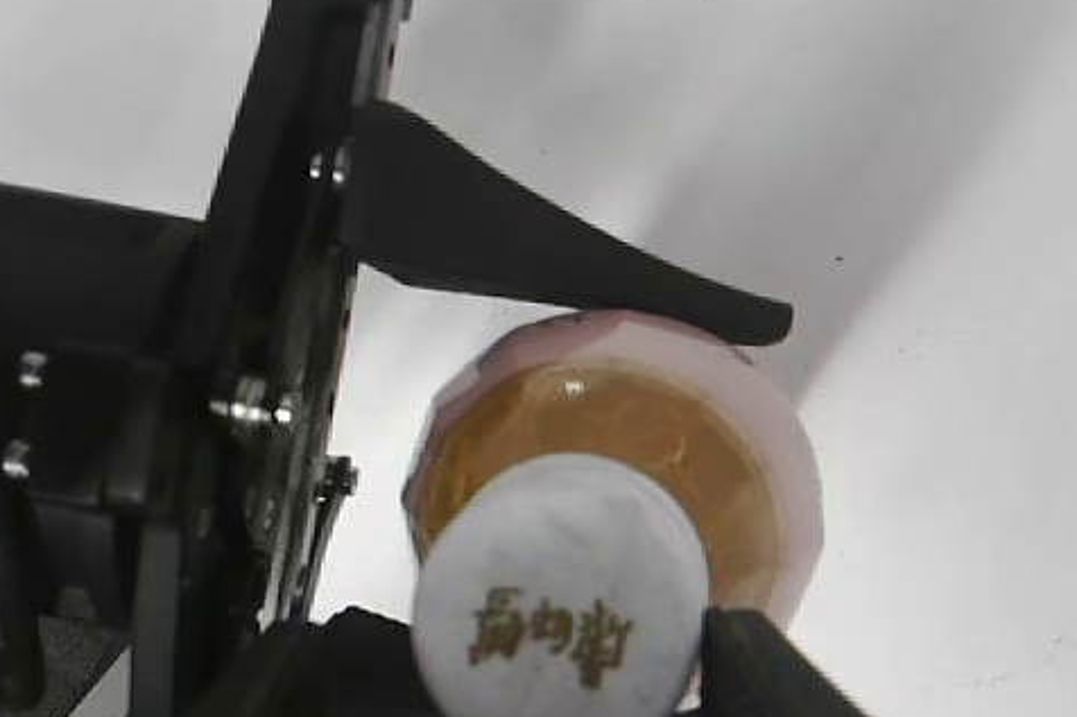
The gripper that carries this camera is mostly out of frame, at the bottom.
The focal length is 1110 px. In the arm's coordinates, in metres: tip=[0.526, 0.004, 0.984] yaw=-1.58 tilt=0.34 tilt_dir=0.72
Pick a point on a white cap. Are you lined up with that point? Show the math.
White cap: pixel (564, 609)
Going straight down, the gripper lands at: (512, 701)
Error right in the picture ≈ 0.008 m
Error up in the picture ≈ 0.014 m
Picture right, in the arm's axes = (cos(yaw), sin(yaw)) = (cos(-1.58), sin(-1.58)) = (-0.009, -1.000)
Picture up, in the arm's axes = (-sin(yaw), cos(yaw)) = (1.000, -0.009)
Move = error right * picture right + error up * picture up = 0.008 * (-0.009, -1.000) + 0.014 * (1.000, -0.009) = (0.014, -0.008) m
Goal = tip + move = (0.526, 0.004) + (0.014, -0.008) = (0.540, -0.004) m
Length of the move = sqrt(0.014^2 + (-0.008)^2) = 0.016 m
Lined up (within 0.02 m)? 0.016 < 0.02, so yes
